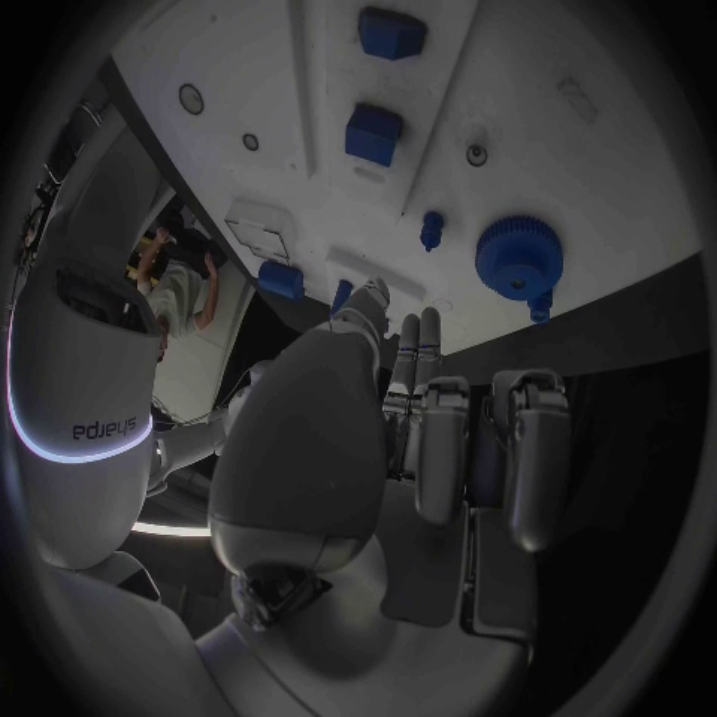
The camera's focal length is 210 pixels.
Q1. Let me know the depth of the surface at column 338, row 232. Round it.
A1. ~6 inches

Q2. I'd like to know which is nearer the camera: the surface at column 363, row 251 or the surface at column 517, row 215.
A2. The surface at column 517, row 215

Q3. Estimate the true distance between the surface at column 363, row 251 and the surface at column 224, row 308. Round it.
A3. ~59 inches

